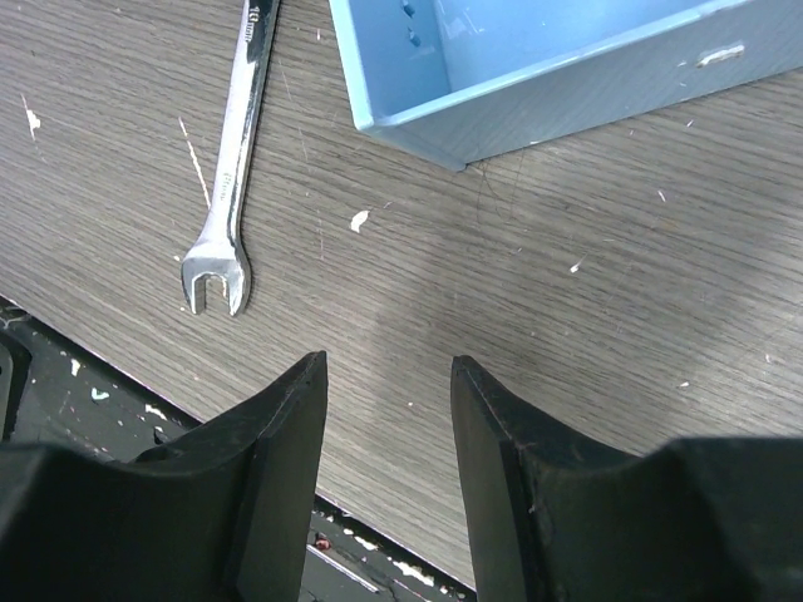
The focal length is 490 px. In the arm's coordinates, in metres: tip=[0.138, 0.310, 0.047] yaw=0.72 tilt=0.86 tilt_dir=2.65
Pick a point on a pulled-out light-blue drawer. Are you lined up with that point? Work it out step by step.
Pulled-out light-blue drawer: pixel (600, 63)
Spot straight below the gripper: (427, 346)
Offset right in the picture ≈ 0.059 m
Offset up in the picture ≈ 0.068 m
Picture right, in the arm's axes = (cos(yaw), sin(yaw)) = (cos(0.72), sin(0.72)) = (0.752, 0.659)
Picture up, in the arm's axes = (-sin(yaw), cos(yaw)) = (-0.659, 0.752)
Move = offset right · picture right + offset up · picture up = 0.059 · (0.752, 0.659) + 0.068 · (-0.659, 0.752) = (0.000, 0.090) m
Target = tip + move = (0.138, 0.310) + (0.000, 0.090) = (0.138, 0.400) m
Distance to move = √(0.000² + 0.090²) = 0.090 m
Lined up (within 0.02 m)? 0.090 ≥ 0.02, so no
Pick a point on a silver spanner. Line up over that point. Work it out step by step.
Silver spanner: pixel (216, 256)
Spot straight below the gripper: (427, 346)
Offset right in the picture ≈ -0.092 m
Offset up in the picture ≈ 0.034 m
Picture right, in the arm's axes = (cos(yaw), sin(yaw)) = (cos(0.72), sin(0.72)) = (0.752, 0.659)
Picture up, in the arm's axes = (-sin(yaw), cos(yaw)) = (-0.659, 0.752)
Move = offset right · picture right + offset up · picture up = -0.092 · (0.752, 0.659) + 0.034 · (-0.659, 0.752) = (-0.092, -0.035) m
Target = tip + move = (0.138, 0.310) + (-0.092, -0.035) = (0.046, 0.275) m
Distance to move = √((-0.092)² + (-0.035)²) = 0.098 m
Lined up before moving (within 0.02 m)? 0.098 ≥ 0.02, so no
